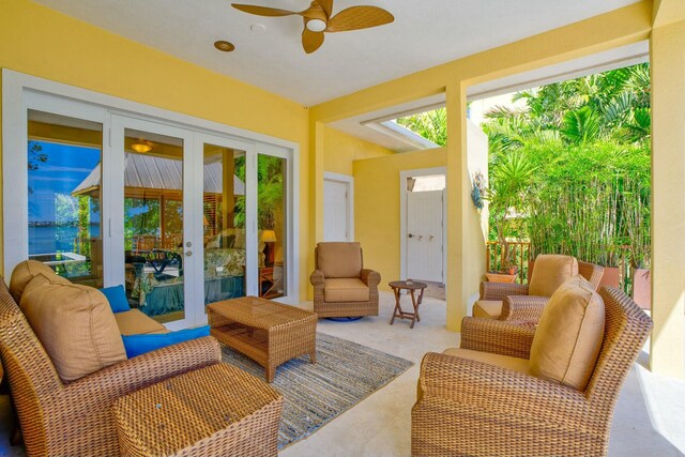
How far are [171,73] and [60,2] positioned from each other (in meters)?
1.00

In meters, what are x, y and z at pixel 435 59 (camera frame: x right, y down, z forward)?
(1.03, -1.87, 3.63)

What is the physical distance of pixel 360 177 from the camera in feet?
21.3

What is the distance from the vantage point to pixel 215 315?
305cm

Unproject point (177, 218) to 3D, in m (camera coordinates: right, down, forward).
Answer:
(-1.85, -0.11, 3.67)

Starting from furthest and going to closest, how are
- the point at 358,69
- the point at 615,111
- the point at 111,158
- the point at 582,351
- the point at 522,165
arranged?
the point at 615,111, the point at 522,165, the point at 358,69, the point at 111,158, the point at 582,351

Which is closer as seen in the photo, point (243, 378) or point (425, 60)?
point (243, 378)

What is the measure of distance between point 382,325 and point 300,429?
2.06m

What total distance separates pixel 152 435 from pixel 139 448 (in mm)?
52

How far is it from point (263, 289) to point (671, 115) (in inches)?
180

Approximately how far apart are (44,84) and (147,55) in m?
0.99

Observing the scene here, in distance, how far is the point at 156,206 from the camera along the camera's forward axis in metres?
3.54

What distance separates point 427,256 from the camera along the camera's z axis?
5.97m

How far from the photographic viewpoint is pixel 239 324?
3098 mm

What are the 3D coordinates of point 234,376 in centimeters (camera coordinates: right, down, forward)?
(-51, 70, 156)

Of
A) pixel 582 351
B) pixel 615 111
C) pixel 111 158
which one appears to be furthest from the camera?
pixel 615 111

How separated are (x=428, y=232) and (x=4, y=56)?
18.4 ft

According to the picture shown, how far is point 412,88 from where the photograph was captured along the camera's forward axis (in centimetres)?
396

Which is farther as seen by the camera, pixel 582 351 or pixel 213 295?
pixel 213 295

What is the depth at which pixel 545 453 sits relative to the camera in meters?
1.34

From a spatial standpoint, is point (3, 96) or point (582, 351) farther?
point (3, 96)

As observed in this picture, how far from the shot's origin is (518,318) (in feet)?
8.38

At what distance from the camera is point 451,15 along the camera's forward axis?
2840 mm
